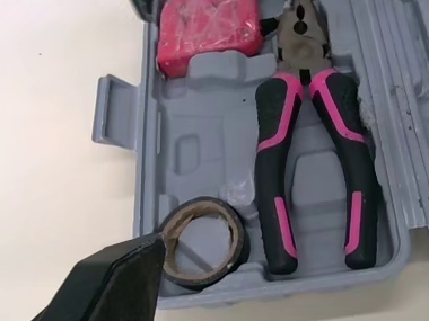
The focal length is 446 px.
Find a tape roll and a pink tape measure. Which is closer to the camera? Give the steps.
Tape roll: at (202, 255), depth: about 20.3 cm
Pink tape measure: at (206, 24), depth: about 24.3 cm
Comparison: 20.3 < 24.3
Closer: tape roll
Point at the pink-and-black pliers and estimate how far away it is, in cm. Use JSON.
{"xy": [344, 119], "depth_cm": 20.3}
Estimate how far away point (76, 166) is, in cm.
24.9
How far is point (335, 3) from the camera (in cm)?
23.3
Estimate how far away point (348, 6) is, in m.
0.231
